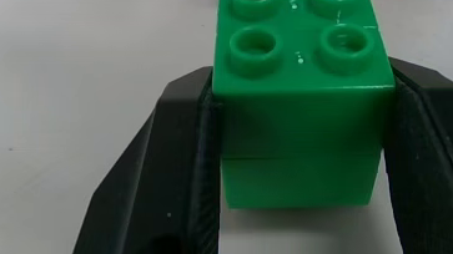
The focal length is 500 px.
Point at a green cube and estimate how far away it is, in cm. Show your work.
Location: (305, 81)
Edges: (215, 93), (393, 88)
Span in pixels = √((393 − 215)² + (93 − 88)²) = 178 px
True span ≈ 2.9 cm
Distance = focal length × true span / span in pixels = 500 × 2.9 / 178 = 8.1 cm
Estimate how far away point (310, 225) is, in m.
0.094
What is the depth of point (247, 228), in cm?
9.4
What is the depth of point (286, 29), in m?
0.093
